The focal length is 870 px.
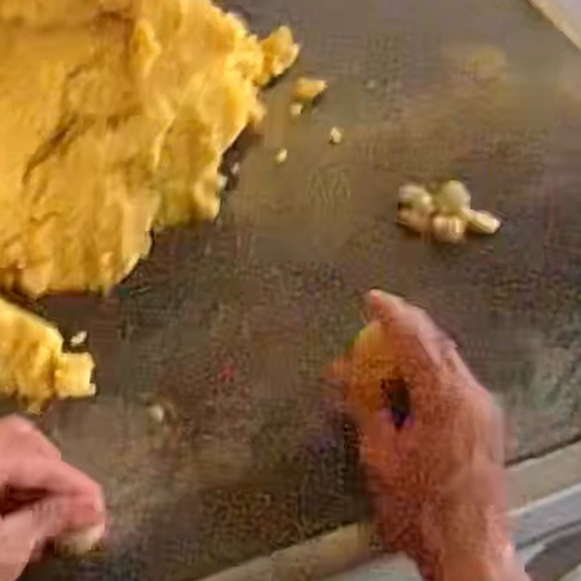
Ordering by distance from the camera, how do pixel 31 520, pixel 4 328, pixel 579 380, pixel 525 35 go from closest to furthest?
pixel 31 520, pixel 4 328, pixel 579 380, pixel 525 35

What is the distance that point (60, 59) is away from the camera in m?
0.525

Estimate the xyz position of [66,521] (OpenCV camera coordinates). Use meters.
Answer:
(-0.115, 0.118, 0.447)

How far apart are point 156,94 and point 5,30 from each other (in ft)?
0.330

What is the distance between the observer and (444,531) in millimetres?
460

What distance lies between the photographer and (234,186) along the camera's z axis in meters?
0.649

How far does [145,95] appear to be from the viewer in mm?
535

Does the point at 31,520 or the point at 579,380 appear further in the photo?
the point at 579,380

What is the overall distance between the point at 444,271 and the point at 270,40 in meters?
0.233

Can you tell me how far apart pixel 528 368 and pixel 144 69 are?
31.2 cm

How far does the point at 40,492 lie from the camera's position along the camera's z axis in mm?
436

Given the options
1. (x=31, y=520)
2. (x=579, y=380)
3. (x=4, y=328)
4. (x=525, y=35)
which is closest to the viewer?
(x=31, y=520)

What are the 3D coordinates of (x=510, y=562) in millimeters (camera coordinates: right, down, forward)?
(111, 138, 466)

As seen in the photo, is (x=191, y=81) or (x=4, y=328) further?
(x=191, y=81)

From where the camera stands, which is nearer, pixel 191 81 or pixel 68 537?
pixel 68 537

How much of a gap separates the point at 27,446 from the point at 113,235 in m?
0.177

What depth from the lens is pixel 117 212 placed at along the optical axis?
574 millimetres

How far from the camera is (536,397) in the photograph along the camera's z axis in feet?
1.877

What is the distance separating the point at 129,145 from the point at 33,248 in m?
0.092

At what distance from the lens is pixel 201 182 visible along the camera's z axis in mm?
617

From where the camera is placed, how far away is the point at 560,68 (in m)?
0.742

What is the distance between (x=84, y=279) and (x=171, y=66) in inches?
5.93

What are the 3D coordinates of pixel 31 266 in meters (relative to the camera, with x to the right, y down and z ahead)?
(-0.169, -0.016, 0.557)
